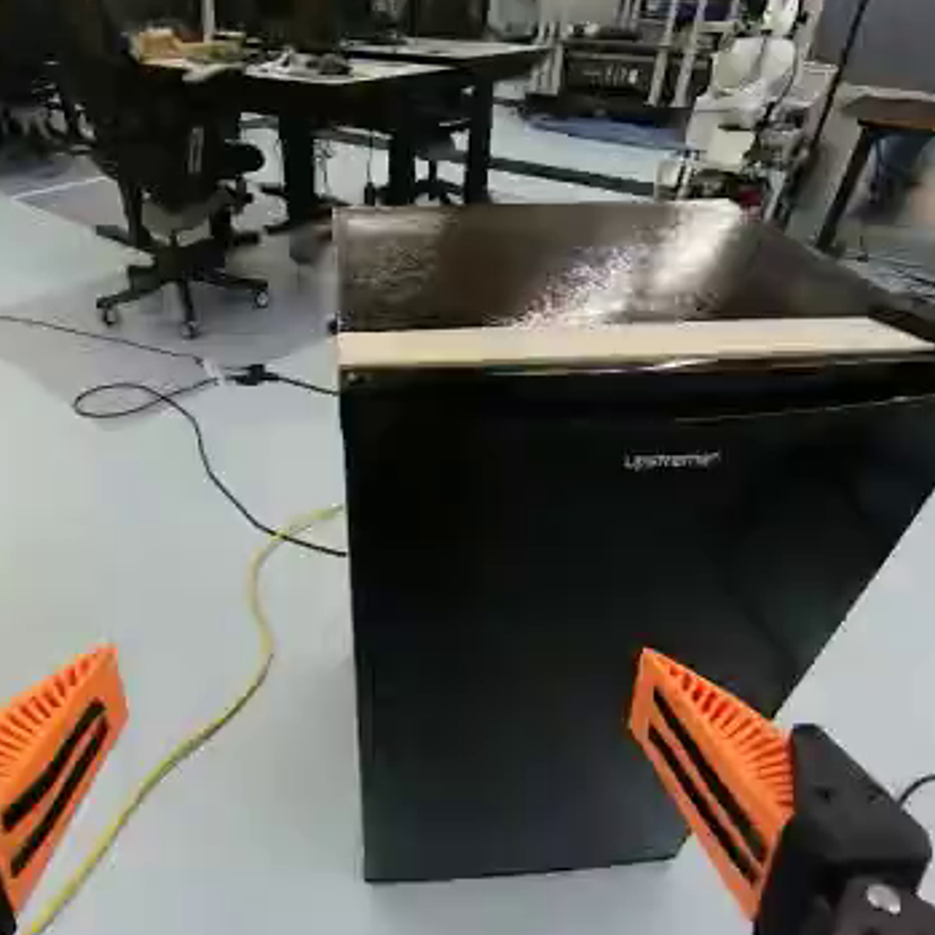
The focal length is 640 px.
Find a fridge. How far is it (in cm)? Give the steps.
Position in the image: (596, 582)
Opposite edges: (353, 548), (915, 520)
Apparent span = √((915 - 353)² + (548 - 520)²) = 563 px
Physical span ≈ 45.2 cm
Depth = focal length × physical span / apparent span = 640 × 45.2 / 563 = 51.4 cm
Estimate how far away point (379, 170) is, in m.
4.00
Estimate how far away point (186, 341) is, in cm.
227.9
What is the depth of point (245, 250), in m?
3.08
